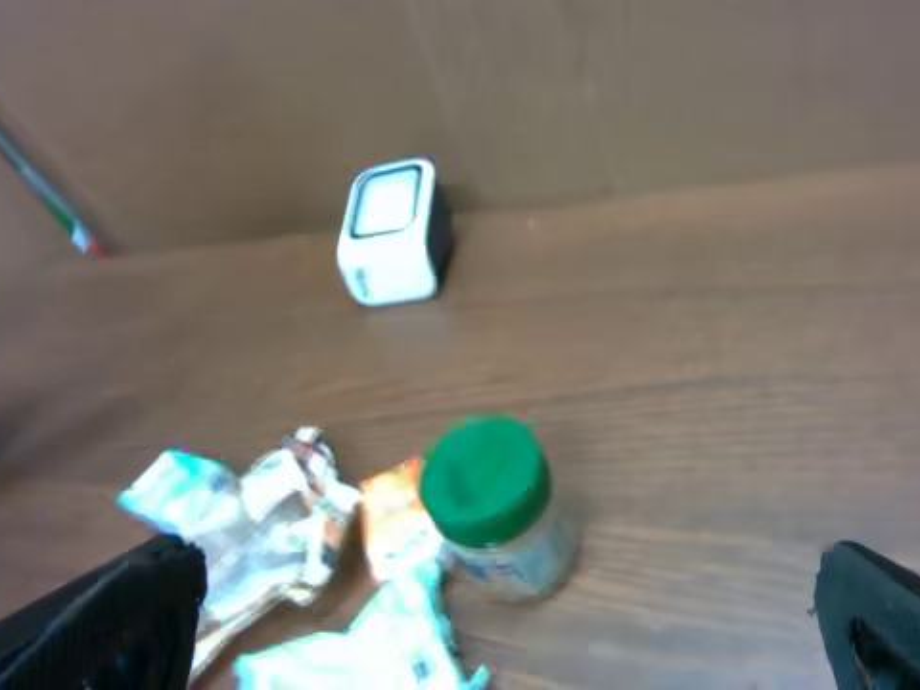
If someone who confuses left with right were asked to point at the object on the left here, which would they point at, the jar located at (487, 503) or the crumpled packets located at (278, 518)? the jar
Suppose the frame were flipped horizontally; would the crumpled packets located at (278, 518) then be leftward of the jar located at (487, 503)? no
